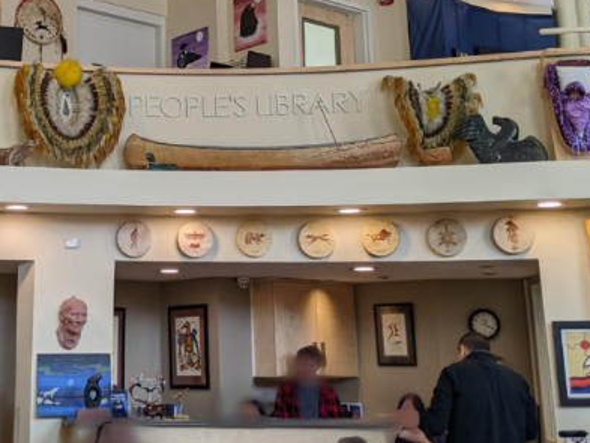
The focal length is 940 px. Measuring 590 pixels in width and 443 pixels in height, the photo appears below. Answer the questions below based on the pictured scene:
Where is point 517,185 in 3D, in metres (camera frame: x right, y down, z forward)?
(1.52, -0.25, 6.65)

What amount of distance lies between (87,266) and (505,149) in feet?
10.3

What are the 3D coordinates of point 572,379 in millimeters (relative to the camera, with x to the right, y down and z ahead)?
(1955, 1112, 6922)

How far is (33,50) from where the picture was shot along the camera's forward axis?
9.65m

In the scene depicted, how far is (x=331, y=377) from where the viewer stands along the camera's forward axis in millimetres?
9497

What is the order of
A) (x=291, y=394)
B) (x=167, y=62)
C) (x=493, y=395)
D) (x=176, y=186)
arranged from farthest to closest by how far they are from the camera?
(x=167, y=62) → (x=291, y=394) → (x=176, y=186) → (x=493, y=395)

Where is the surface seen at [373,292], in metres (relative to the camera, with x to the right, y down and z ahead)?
(0.80, 0.73, 9.96)

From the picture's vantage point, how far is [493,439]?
5277mm

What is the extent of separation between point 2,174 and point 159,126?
1367 millimetres

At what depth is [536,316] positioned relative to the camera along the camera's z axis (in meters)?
9.16

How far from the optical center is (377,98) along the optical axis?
731cm

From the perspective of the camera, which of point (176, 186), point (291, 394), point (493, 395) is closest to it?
point (493, 395)

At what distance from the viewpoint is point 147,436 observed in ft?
19.5

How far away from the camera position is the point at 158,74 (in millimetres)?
7226

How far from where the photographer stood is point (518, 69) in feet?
24.0

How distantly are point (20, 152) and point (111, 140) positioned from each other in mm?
709

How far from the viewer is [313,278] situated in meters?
9.11

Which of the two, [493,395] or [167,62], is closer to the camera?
[493,395]

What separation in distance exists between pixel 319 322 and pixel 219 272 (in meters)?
1.84

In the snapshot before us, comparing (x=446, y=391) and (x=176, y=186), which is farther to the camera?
(x=176, y=186)

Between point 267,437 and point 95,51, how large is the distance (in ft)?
19.4

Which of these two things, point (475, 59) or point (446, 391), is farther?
point (475, 59)

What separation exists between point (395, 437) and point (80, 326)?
2.32 metres
